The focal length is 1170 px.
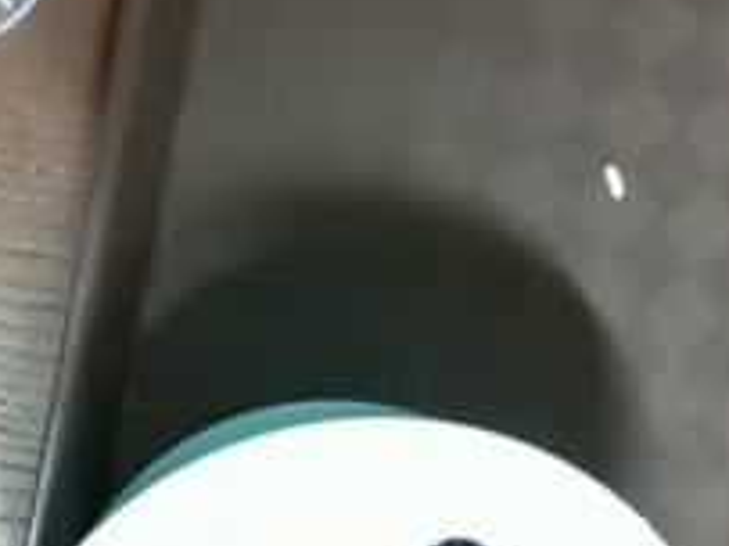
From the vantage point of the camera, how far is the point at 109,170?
0.208m

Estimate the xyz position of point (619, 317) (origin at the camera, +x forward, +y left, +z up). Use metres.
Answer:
(0.236, -0.047, -0.008)

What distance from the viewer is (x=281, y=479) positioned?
0.667 feet

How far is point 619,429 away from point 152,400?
0.297 ft

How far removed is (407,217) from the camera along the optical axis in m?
0.223

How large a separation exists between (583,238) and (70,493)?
0.109 metres

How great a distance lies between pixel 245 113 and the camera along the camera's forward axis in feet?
0.699

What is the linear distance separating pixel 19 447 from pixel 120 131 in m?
0.064

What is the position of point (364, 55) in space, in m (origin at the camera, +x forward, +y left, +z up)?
(0.216, 0.001, 0.040)

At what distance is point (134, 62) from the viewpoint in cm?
20.5

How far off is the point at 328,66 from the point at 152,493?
8.3cm

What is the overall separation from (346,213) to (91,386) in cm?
5.7

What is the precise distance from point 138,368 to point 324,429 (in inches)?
1.67

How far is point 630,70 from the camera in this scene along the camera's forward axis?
22.7 centimetres

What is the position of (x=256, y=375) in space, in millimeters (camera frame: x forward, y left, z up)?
(223, 21, -19)

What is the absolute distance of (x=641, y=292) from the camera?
236 millimetres

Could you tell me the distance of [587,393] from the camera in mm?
237

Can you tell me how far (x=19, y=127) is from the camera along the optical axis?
20.7 centimetres
